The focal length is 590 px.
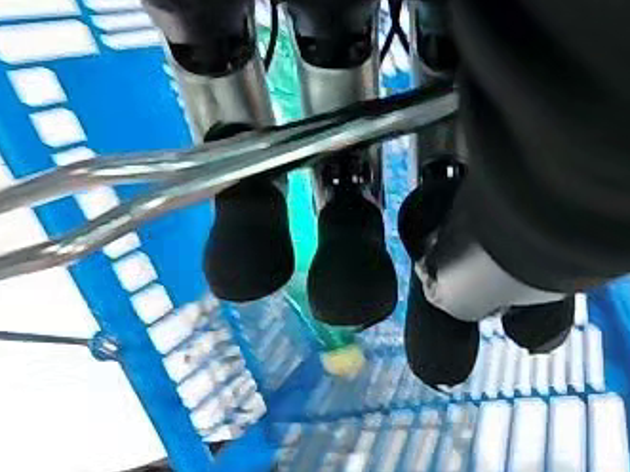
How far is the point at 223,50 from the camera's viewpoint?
113mm

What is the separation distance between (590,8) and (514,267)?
0.039m

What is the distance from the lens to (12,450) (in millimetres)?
731

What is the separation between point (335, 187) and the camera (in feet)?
0.458

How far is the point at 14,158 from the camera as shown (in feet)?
0.949

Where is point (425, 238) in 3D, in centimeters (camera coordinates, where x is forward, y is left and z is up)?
(12.9, -2.4, -0.1)

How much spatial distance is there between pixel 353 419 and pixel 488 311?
0.845ft

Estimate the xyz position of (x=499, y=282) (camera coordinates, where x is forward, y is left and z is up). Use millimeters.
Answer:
(92, -29, -7)

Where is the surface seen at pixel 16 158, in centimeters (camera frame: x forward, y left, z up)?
(29.0, 13.6, 3.3)

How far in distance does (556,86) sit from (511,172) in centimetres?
1.3

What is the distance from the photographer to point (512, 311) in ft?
0.410

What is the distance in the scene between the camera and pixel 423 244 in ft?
0.422

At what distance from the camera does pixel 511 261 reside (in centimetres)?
8.4

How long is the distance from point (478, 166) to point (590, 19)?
0.023 metres

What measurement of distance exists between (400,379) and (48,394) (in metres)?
0.576

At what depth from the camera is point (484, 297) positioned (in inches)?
3.97

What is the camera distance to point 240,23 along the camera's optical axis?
10.8 centimetres

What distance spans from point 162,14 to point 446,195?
0.225 feet
